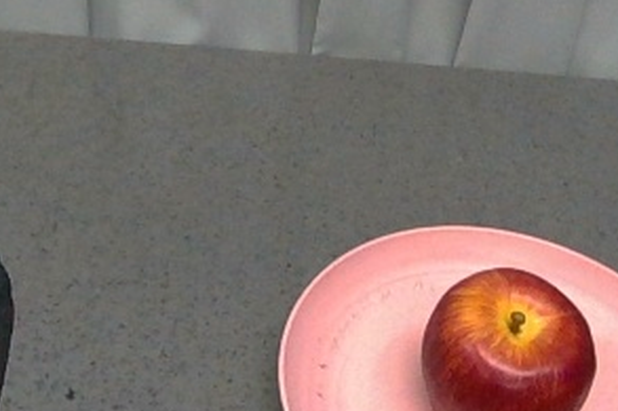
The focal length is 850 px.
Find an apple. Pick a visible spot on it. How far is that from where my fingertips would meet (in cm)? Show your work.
Where the fingertips would meet: at (362, 283), depth ≈ 10.2 cm
Apple: at (511, 359), depth ≈ 37.2 cm
Forward = object depth − fingertip depth = 37.2 − 10.2 = 27.0 cm
Right of the fingertips ≈ 9.3 cm
Down from the fingertips ≈ 8.3 cm
Distance = √(forward² + right² + down²) = √(27.0² + 9.3² + 8.3²) = 29.7 cm
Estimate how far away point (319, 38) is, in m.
0.74
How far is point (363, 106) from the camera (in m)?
0.68
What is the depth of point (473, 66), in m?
0.75
